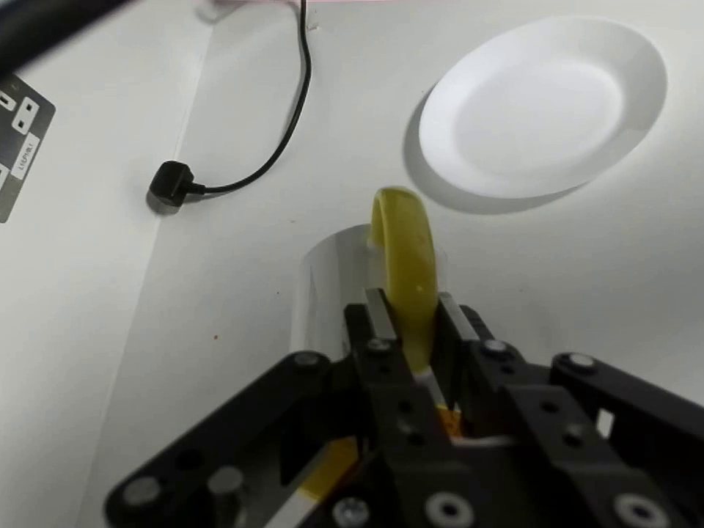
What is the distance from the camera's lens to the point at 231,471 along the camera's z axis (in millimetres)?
87

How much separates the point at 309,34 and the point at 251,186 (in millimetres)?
237

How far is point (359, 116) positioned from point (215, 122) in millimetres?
222

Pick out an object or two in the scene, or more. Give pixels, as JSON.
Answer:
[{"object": "white mug", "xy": [327, 292]}]

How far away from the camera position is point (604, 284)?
1.181 ft

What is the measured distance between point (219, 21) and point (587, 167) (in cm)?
62.9

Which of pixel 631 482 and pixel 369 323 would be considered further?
pixel 369 323

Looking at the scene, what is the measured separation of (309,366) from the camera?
118 millimetres

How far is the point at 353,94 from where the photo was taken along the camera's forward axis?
1.847ft

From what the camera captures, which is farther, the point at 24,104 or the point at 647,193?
the point at 24,104

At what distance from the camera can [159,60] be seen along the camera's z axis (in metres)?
0.659

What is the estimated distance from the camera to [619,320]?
1.136 ft

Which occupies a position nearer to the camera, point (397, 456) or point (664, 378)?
point (397, 456)

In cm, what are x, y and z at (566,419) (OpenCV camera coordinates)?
(3.9, 2.9, 9.7)

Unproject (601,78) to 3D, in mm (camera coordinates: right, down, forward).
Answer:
(206, -154, 437)

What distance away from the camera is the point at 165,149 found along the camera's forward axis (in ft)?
2.098

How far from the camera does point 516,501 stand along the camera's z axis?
85 mm

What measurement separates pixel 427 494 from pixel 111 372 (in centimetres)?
51.8
